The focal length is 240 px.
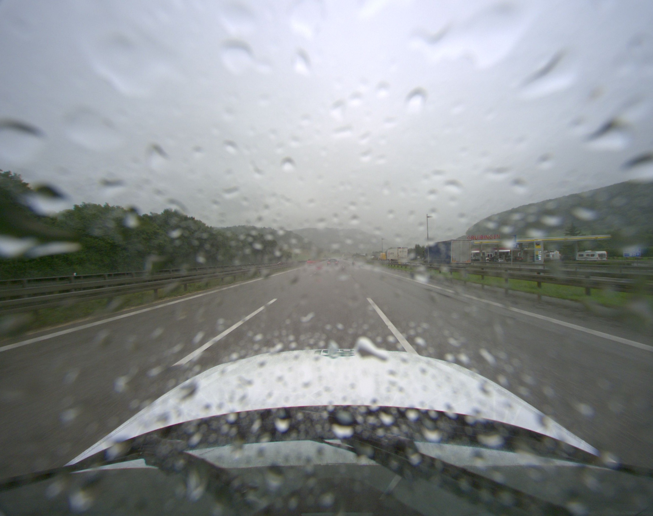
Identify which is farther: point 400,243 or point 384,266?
point 400,243

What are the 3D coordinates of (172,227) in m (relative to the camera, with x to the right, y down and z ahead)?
(-30.83, -5.64, 47.59)

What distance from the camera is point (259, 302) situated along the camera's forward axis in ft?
28.5

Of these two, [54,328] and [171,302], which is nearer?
[54,328]

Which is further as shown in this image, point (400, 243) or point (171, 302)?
point (400, 243)

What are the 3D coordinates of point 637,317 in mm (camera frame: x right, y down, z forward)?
(8081, 1582, 6453)

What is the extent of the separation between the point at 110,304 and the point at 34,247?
28446mm

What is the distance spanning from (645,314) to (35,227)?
4491 centimetres

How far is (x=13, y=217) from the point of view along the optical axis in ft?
76.2

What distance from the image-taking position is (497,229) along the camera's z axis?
738 inches

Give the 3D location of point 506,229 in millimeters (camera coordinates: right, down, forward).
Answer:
(13263, -2050, 18481)

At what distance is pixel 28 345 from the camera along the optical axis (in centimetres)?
460

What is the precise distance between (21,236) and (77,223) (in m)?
9.20

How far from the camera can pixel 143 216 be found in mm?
48057

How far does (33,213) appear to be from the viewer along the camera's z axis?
2751cm

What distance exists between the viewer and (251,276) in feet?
68.8

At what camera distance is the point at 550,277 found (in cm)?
969

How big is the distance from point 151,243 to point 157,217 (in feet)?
35.1

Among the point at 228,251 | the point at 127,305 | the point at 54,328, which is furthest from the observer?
the point at 228,251

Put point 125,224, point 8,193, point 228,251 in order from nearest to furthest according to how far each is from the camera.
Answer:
point 8,193 → point 125,224 → point 228,251

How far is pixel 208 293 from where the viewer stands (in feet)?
37.2

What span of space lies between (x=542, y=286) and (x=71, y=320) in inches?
651

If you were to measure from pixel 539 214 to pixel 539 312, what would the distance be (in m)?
15.1
